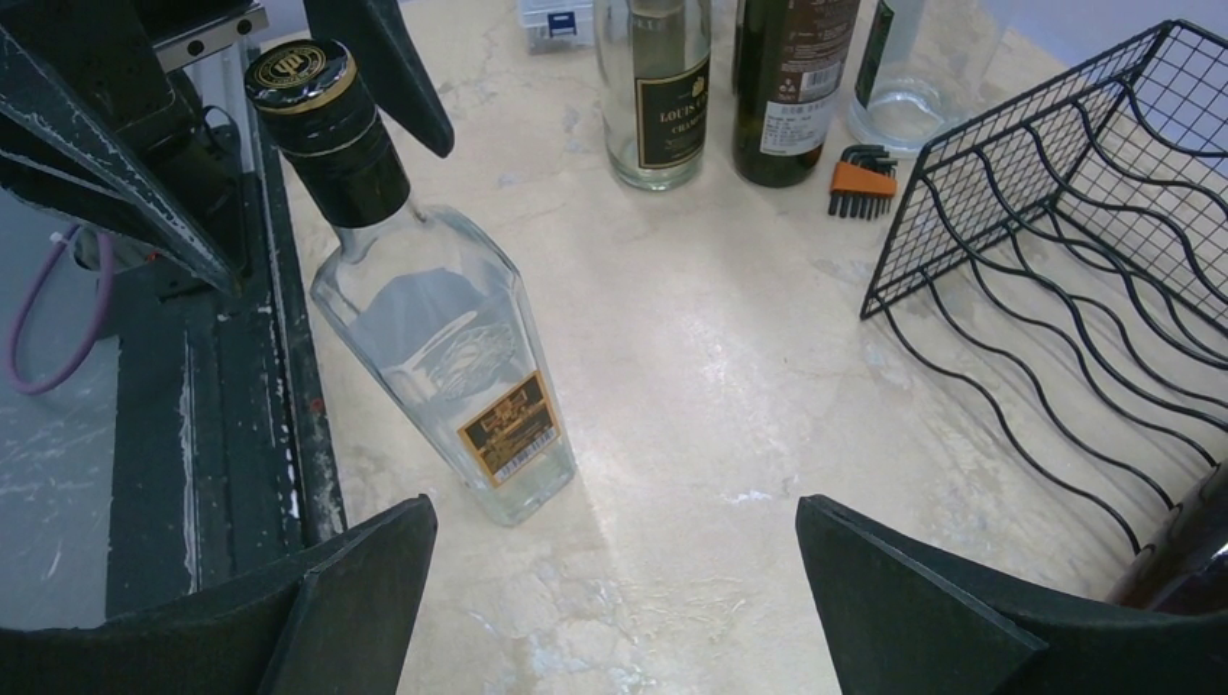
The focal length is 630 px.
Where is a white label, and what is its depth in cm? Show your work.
Location: (795, 122)
Edges: (764, 130), (829, 123)
Apparent size = sqrt((829 - 764)^2 + (130 - 123)^2) = 65 px
True size ≈ 5.0 cm
Distance from the camera = focal length * true size / apparent size = 630 * 5.0 / 65 = 48.5 cm
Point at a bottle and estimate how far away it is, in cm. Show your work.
Location: (420, 297)
Edges: (336, 330), (474, 224)
Apparent size = sqrt((474 - 336)^2 + (330 - 224)^2) = 174 px
True size ≈ 6.2 cm
Distance from the camera = focal length * true size / apparent size = 630 * 6.2 / 174 = 22.4 cm
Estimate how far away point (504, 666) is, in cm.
33.8
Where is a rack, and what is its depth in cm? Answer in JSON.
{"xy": [1054, 249], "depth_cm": 46.2}
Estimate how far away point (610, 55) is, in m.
0.433
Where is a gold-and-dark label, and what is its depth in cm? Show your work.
Location: (513, 430)
Edges: (476, 460), (551, 403)
Apparent size = sqrt((551 - 476)^2 + (460 - 403)^2) = 94 px
True size ≈ 4.4 cm
Distance from the camera = focal length * true size / apparent size = 630 * 4.4 / 94 = 29.5 cm
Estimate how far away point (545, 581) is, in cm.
36.0
